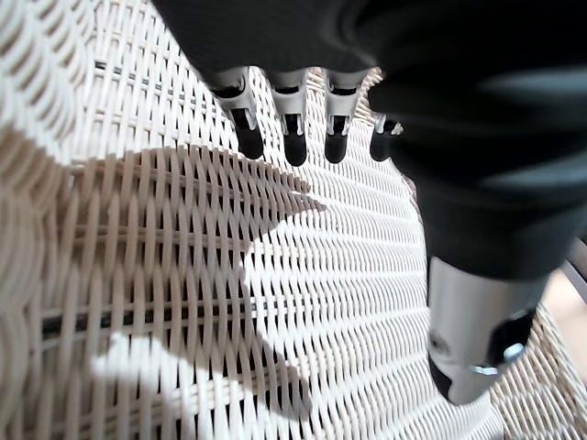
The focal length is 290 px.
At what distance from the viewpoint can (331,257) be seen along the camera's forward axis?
0.195 m

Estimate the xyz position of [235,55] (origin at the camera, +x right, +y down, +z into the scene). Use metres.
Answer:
(-0.017, -0.048, 0.076)

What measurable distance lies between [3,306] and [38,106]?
0.064m

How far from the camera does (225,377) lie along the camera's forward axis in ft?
0.390

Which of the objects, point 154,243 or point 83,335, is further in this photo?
point 154,243

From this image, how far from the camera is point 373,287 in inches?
8.26

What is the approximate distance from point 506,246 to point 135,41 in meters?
0.195

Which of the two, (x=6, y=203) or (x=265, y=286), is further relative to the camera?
(x=265, y=286)

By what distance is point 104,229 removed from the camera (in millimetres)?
112

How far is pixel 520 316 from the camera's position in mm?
65

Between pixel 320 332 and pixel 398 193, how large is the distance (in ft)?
0.632

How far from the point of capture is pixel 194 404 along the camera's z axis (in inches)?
4.24

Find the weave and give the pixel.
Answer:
(183, 275)

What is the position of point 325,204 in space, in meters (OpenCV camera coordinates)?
(0.019, -0.024, 0.213)

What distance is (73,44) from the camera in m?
0.117

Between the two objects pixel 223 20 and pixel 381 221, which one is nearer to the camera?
pixel 223 20

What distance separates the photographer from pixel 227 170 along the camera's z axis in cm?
16.5

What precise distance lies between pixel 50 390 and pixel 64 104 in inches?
3.97
